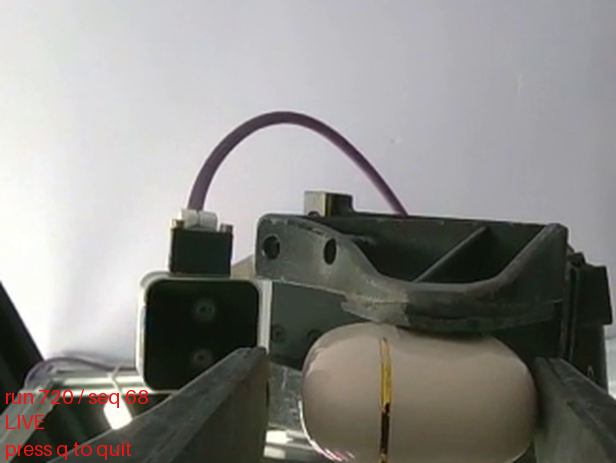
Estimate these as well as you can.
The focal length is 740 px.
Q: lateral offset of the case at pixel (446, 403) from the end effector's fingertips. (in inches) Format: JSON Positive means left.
{"left_in": -0.4}

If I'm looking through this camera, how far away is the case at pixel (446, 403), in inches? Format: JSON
{"estimate_in": 5.0}

